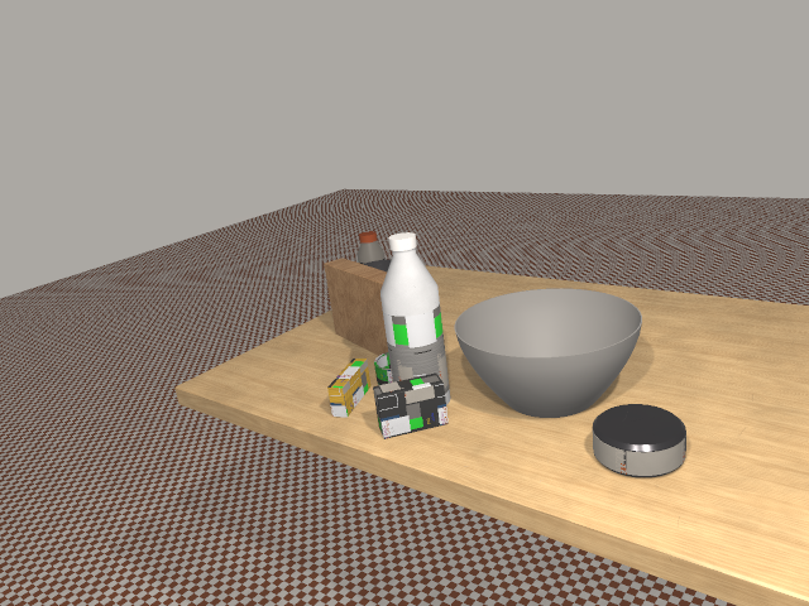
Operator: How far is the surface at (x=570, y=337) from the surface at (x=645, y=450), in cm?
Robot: around 24.7 cm
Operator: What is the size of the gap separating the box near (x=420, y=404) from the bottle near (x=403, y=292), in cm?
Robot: around 0.8 cm
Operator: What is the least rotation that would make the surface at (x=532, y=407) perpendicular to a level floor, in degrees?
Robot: around 36°
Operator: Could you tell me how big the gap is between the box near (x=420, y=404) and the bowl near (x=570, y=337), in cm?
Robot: around 3.7 cm
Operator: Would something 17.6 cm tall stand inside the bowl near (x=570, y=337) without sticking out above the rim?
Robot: nope
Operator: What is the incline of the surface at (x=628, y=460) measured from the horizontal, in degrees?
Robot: around 90°
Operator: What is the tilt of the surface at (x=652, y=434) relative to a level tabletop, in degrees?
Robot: around 0°
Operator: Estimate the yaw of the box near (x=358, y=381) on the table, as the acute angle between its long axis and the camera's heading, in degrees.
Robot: around 21°
